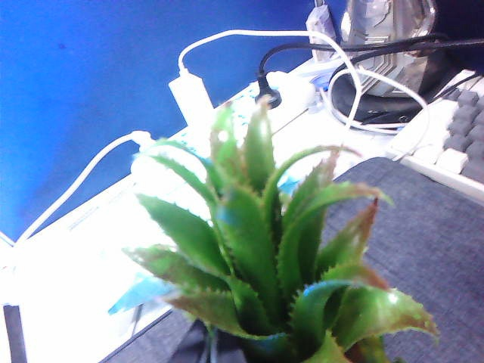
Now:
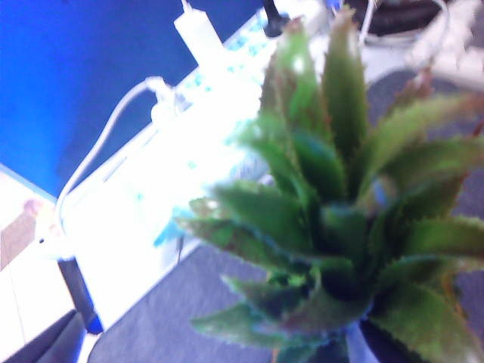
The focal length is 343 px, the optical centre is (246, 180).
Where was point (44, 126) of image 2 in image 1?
[17, 167]
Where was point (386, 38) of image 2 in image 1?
[368, 126]
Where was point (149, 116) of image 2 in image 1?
[129, 168]
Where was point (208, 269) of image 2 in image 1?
[163, 350]
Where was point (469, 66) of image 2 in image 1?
[447, 165]
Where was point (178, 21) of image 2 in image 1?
[173, 83]
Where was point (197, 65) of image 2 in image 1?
[186, 125]
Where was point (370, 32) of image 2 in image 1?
[355, 118]
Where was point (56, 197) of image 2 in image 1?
[14, 241]
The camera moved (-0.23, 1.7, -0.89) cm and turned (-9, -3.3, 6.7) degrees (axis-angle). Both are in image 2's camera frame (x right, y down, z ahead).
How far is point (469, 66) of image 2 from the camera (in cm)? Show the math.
Same point in image 1: (447, 165)
Lens distortion: small
Without the rotation = (447, 165) rotated by (9, 3.3, -6.7) degrees = (474, 82)
Shift in y = 82 - 66 = 16 px
Pixels from centre = 82 - 180 = -98 px
Depth = (focal length * move down - pixels from centre * move ahead) / shift = (343 * 1.7 - (-98) * (-0.89)) / 16 = (583.1 - 87.22) / 16 = 495.88 / 16 = 31.0 cm
